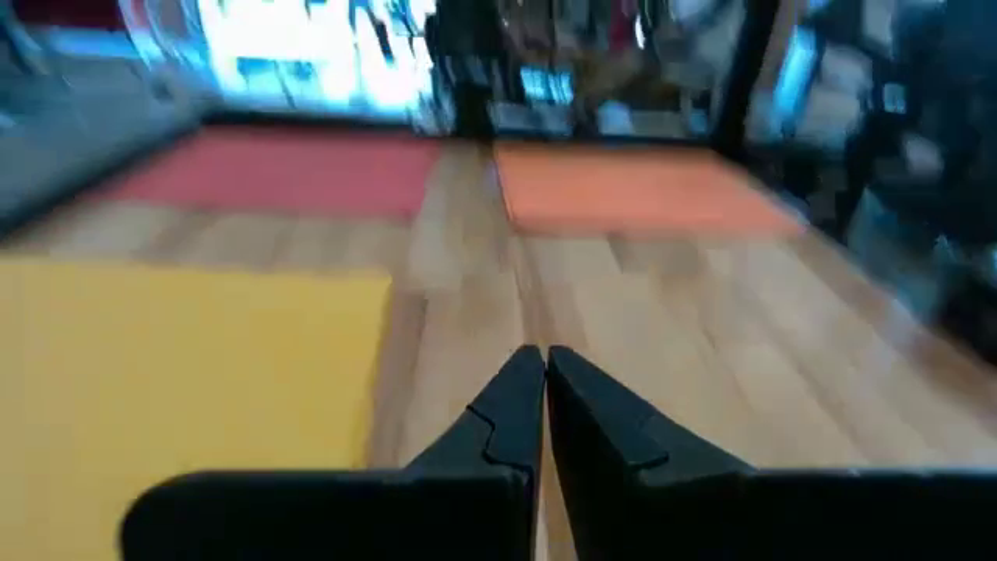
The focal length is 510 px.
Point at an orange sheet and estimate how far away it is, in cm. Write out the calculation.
Position in the image: (580, 189)
Edges: (504, 187), (767, 196)
Apparent span = sqrt((767 - 504)^2 + (196 - 187)^2) = 263 px
Real span: about 32.1 cm
Depth = focal length * real span / apparent span = 510 * 32.1 / 263 = 62.2 cm
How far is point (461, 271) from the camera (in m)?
0.418
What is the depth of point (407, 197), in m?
0.540
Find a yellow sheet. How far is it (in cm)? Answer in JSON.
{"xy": [181, 371], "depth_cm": 29.5}
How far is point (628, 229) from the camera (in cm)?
50.5
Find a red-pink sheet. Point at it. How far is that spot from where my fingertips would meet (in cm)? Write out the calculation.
Where the fingertips would meet: pixel (549, 373), depth: about 11.0 cm
Red-pink sheet: pixel (243, 169), depth: about 57.9 cm
Forward = object depth - fingertip depth = 57.9 - 11.0 = 46.9 cm
Right of the fingertips: about -30.9 cm
Down from the fingertips: about -15.3 cm
Straight-line distance = sqrt(forward^2 + right^2 + down^2) = sqrt(46.9^2 + (-30.9)^2 + (-15.3)^2) = 58.2 cm
